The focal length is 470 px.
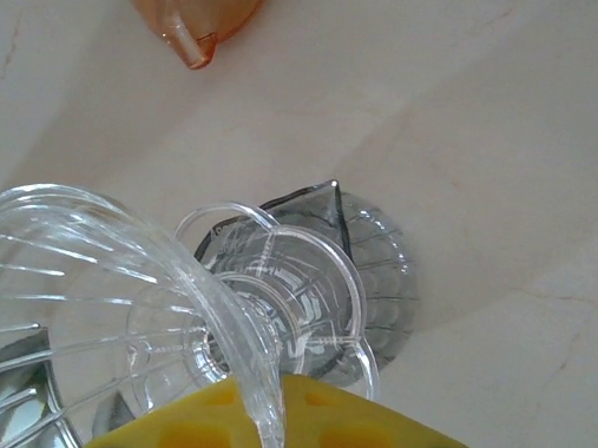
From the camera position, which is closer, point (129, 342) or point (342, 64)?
point (129, 342)

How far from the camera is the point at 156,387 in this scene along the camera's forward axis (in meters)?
0.159

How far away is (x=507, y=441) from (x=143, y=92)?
31.9 centimetres

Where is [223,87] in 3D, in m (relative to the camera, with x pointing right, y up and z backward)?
(-0.051, 0.092, -0.313)

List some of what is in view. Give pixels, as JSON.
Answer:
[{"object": "clear ribbed dripper", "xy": [48, 327]}]

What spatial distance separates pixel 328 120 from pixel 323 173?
33mm

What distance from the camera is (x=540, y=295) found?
0.246 metres

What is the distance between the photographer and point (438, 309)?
26.1 centimetres

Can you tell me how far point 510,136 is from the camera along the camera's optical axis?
0.256 metres

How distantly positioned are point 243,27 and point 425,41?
11.8 centimetres

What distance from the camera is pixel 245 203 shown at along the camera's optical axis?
11.89 inches

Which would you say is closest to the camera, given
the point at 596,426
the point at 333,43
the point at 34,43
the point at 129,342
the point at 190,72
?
the point at 129,342

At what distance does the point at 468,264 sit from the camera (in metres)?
0.258

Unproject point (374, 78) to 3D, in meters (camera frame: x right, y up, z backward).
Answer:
(0.045, 0.087, -0.281)

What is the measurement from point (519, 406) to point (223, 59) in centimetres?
27.4

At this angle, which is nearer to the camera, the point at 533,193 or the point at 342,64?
the point at 533,193

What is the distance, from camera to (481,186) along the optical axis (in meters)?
0.258

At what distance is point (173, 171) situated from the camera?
32.1 centimetres
